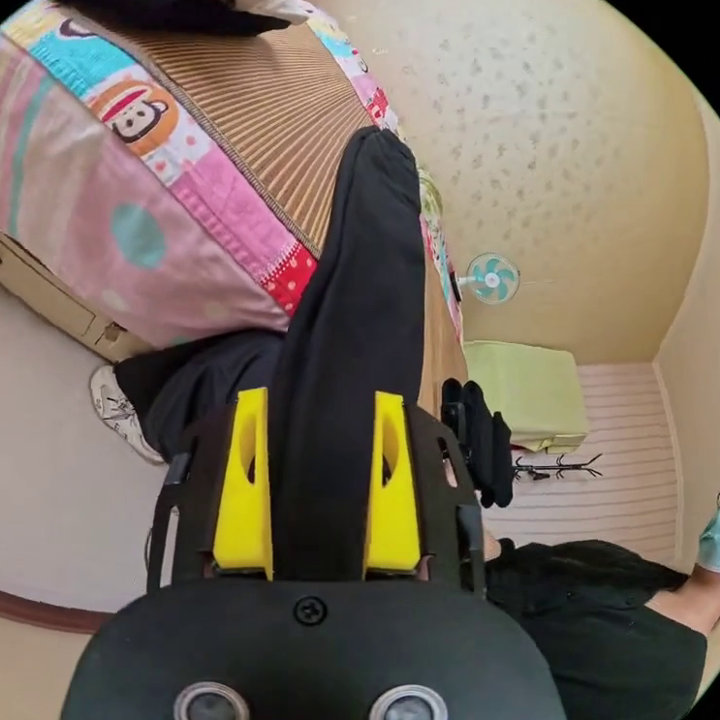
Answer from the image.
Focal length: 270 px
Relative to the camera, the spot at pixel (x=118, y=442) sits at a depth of 52.2 centimeters.
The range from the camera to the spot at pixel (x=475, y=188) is 155.6 centimeters.
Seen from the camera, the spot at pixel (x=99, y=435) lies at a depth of 47.6 centimeters.
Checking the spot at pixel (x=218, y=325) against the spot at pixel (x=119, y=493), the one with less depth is the spot at pixel (x=218, y=325).
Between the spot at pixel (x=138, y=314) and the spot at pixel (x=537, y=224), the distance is 228.4 centimeters.
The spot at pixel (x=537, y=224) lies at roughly 164.7 centimeters from the camera.
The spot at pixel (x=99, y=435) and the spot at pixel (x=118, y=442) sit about 6.0 centimeters from each other.
